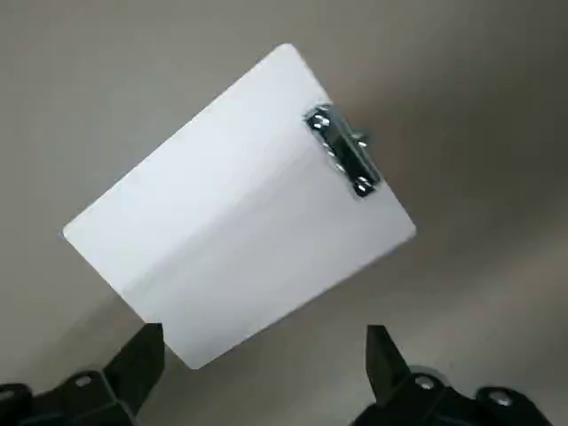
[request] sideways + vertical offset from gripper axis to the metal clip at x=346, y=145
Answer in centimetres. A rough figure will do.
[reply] right: 6; up: 10
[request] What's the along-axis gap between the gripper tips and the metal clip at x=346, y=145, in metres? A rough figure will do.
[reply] 0.19
